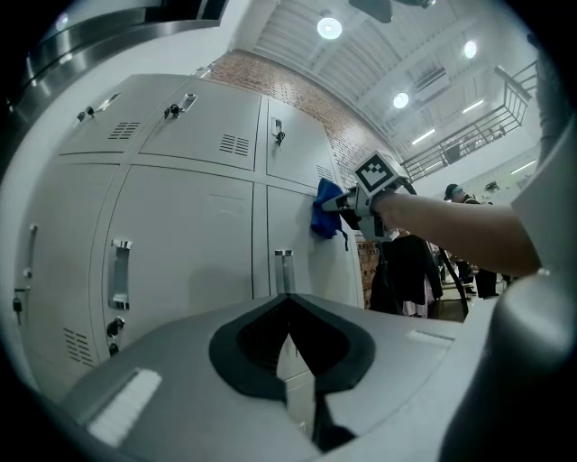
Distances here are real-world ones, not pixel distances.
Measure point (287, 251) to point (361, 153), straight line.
282.8 centimetres
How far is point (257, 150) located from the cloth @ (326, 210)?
23.6 centimetres
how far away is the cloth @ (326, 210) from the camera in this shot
31.7 centimetres
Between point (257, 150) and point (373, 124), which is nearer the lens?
point (257, 150)
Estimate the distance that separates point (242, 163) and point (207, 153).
8.0 centimetres
